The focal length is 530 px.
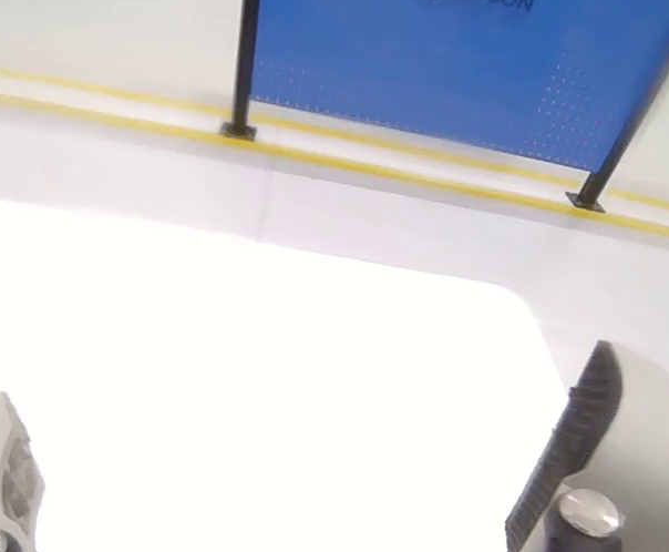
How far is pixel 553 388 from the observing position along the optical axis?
0.35m

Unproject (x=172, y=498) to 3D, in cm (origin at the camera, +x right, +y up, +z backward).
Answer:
(-7.3, -10.0, -22.9)

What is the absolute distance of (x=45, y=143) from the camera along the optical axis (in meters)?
1.88

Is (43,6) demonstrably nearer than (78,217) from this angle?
No

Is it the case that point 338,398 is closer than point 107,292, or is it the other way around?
point 338,398

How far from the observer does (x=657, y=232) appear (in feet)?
7.60

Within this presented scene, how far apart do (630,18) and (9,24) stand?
2.19 m

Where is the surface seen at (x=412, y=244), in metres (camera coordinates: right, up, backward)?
(0.266, 0.103, -1.844)

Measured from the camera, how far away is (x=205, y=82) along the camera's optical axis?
2.12 m

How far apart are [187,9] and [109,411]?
2.02 metres

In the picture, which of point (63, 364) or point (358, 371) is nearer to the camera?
point (63, 364)

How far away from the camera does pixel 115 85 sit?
2.12 m

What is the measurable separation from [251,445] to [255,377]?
4.8cm

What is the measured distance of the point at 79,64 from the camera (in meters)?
2.08

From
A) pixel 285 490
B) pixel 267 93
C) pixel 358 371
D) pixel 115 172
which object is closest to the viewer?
pixel 285 490

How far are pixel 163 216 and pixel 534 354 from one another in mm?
1492

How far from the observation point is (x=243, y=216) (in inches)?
69.50

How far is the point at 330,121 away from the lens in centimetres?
223.1

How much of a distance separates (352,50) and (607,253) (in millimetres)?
1206

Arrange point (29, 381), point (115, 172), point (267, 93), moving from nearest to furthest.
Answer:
1. point (29, 381)
2. point (115, 172)
3. point (267, 93)

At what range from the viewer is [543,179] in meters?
2.38

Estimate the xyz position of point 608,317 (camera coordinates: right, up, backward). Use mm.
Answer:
(889, -133, -1748)

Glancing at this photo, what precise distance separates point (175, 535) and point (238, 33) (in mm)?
2067
